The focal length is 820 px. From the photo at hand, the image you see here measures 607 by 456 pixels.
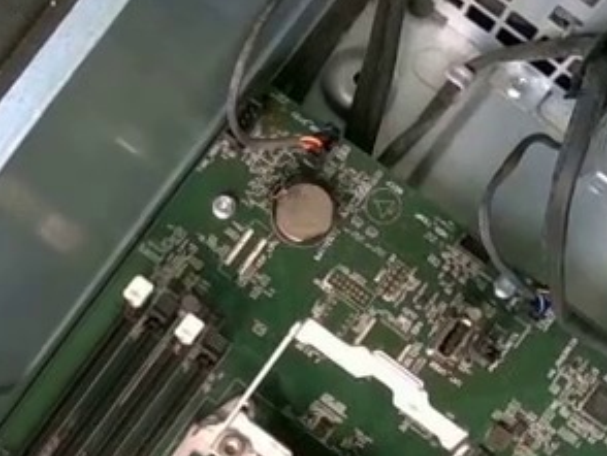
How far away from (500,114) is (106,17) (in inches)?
7.82

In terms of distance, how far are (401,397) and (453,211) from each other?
71 millimetres

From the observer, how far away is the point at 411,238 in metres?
0.284

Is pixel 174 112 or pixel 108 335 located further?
pixel 108 335

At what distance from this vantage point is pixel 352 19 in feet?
1.021

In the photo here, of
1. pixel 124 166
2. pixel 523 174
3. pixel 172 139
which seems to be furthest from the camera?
pixel 523 174

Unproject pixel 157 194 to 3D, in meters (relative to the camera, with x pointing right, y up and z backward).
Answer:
(-0.049, 0.011, -0.278)

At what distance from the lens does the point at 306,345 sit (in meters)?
0.278

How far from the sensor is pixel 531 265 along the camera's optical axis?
0.970 feet

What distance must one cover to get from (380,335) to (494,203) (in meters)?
0.066

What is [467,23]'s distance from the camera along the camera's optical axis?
11.98 inches

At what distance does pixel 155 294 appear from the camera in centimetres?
27.8

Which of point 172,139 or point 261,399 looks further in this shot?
point 261,399

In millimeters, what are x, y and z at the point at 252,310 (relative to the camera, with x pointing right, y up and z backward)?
(-17, -29, -279)

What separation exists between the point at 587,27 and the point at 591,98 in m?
0.050

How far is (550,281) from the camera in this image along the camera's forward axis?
24.8cm

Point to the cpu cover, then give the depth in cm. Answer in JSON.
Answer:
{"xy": [387, 378], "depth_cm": 27.6}

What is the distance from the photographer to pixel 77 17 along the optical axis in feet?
0.452
